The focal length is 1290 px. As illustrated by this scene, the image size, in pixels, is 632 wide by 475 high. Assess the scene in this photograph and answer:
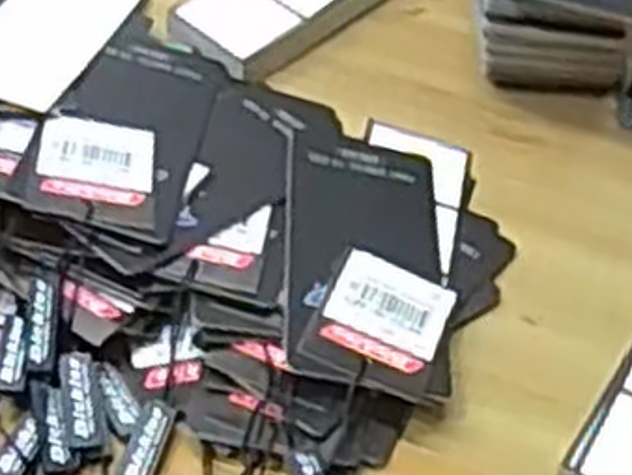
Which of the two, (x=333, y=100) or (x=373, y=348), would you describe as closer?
(x=373, y=348)

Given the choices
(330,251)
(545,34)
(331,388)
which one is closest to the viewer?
(331,388)

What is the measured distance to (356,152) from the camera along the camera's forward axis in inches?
17.29

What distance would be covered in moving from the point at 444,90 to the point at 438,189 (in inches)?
2.36

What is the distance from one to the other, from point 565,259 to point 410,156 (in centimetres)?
6.5

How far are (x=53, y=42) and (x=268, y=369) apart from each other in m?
0.147

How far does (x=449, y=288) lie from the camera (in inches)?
15.71

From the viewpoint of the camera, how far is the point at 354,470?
0.360m

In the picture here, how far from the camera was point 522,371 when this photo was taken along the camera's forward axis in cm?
39.3

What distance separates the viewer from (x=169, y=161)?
40.7 cm

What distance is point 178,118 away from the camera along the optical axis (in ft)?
1.396

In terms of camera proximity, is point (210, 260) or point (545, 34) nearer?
point (210, 260)

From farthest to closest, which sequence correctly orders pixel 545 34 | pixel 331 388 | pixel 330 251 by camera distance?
pixel 545 34 → pixel 330 251 → pixel 331 388

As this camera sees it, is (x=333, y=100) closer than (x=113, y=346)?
No

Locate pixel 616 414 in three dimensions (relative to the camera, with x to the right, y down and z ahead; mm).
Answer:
(87, 51, 373)

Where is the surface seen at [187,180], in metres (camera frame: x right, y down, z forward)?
(-0.040, -0.018, 0.404)

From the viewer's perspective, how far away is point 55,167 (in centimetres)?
38.6

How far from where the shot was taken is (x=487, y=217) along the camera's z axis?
1.424ft

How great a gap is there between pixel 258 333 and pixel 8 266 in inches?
3.01

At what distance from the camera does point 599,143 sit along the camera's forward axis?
470 mm

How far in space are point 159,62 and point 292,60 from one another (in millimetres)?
51

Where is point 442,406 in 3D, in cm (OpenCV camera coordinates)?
(3.7, 5.0, 37.9)
